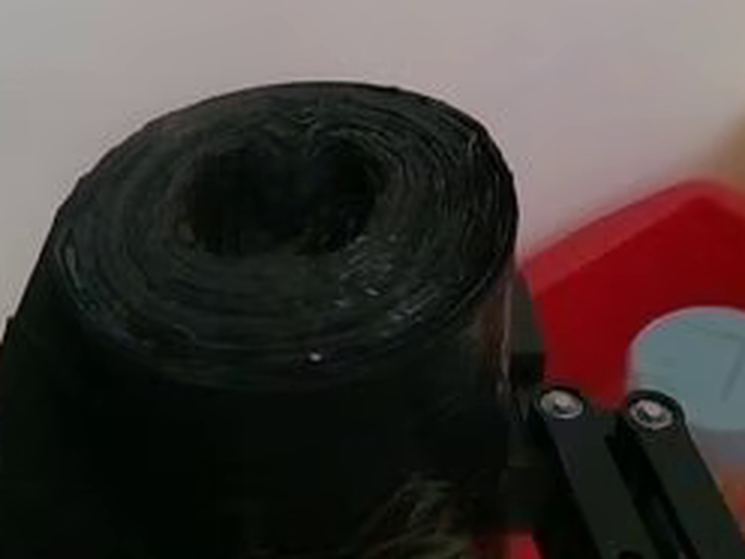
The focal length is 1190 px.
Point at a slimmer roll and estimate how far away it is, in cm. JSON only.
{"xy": [247, 377], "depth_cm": 10.9}
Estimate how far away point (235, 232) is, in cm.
13.4
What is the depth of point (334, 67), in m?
0.345
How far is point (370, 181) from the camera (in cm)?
12.9
